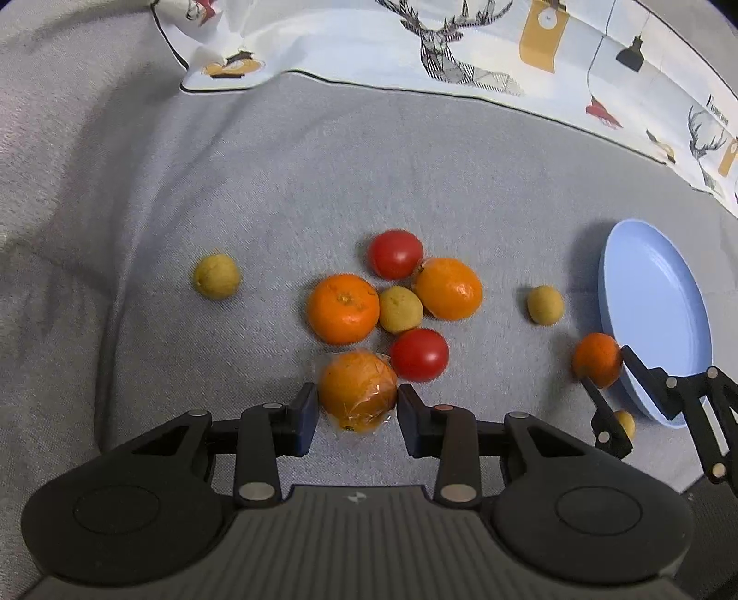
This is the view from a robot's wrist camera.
If someone blew on the small yellow-green fruit at [216, 278] from the side facing the middle of the photo, which way would it drift in the image, left or right? Left.
With zero at the image's left edge, would a horizontal ruler reading at the small yellow-green fruit at [216, 278] exceed one at the orange fruit at [342, 305]? No.
If the blue plate at [651, 305] were pushed a little toward the left edge of the frame, would it get farther from the centre? No.
